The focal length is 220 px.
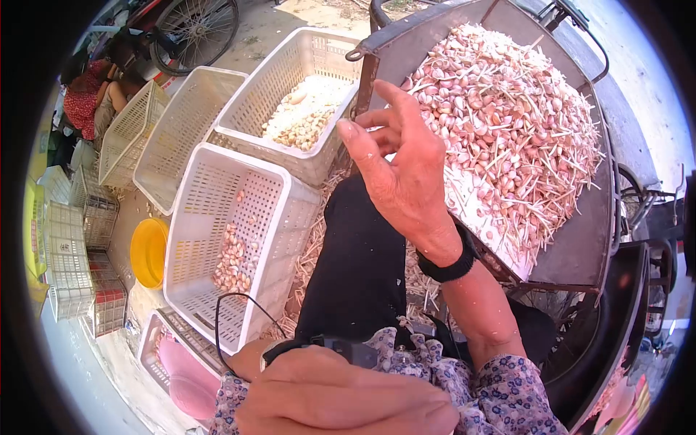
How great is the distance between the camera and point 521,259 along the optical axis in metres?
0.47

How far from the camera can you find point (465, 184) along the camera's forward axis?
0.47m

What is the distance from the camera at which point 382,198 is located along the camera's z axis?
6.26 inches

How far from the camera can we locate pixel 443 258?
177mm

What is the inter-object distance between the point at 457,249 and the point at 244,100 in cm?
73.2

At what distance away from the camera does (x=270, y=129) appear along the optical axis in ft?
2.43

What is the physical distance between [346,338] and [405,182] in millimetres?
337

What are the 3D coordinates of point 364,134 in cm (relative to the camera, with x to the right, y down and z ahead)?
(0.1, -6.7, 15.0)

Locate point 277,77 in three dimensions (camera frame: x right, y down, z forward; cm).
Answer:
(-31.5, -55.6, 64.0)

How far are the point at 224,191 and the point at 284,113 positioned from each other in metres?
0.37

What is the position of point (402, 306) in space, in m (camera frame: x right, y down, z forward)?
(0.071, 0.143, 0.386)

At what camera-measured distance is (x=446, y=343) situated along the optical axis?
1.288 ft

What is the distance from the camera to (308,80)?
827mm

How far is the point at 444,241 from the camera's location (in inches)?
6.78

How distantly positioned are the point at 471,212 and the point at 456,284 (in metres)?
0.33

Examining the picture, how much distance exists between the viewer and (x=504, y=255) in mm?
472

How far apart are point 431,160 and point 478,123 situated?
15.13 inches

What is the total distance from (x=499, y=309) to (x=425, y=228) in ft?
0.49
